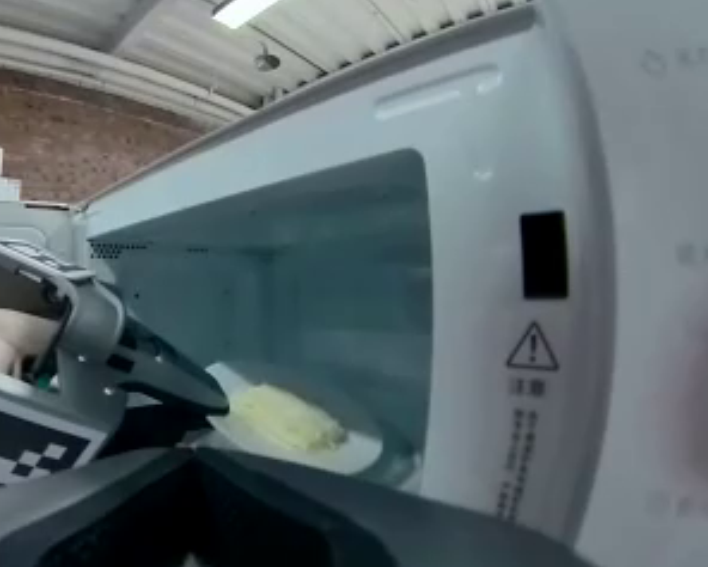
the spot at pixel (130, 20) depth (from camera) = 1.70 meters
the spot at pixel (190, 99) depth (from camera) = 2.45 meters
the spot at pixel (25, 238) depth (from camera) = 0.19 meters
